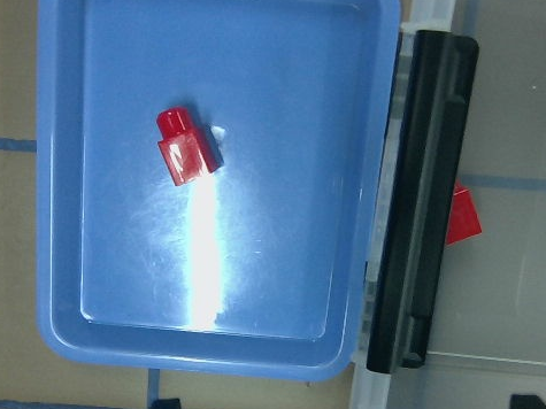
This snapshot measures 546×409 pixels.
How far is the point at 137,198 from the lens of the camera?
1.468 feet

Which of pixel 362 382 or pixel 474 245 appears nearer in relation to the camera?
pixel 362 382

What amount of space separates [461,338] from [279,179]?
208 mm

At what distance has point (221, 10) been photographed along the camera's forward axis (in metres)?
0.419

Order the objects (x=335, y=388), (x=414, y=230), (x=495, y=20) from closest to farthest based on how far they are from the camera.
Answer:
1. (x=414, y=230)
2. (x=495, y=20)
3. (x=335, y=388)

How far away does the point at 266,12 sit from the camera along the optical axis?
16.43 inches

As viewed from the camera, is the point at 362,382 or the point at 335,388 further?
the point at 335,388

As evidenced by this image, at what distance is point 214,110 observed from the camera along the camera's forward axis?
0.432 m

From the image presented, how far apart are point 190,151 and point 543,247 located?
29.9 cm

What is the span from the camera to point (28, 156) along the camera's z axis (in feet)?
1.465

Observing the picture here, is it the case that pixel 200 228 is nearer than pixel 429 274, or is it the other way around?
pixel 429 274

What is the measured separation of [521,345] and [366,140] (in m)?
0.229

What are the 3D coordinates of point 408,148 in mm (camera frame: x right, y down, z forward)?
(66, -27, 256)

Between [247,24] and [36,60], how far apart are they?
16.9 cm

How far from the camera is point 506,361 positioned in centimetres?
45.2

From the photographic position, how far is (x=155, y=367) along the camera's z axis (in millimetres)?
446

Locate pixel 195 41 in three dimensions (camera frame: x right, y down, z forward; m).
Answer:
(-0.060, -0.127, 0.424)

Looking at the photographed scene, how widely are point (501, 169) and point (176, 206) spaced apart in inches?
10.56

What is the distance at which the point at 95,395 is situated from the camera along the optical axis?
1.574 ft

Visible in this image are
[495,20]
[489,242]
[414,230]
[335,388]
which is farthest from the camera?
[335,388]

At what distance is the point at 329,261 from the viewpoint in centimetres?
44.8

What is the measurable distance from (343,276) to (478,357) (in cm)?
14.3

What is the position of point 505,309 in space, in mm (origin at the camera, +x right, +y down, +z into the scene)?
(198, 90, 444)
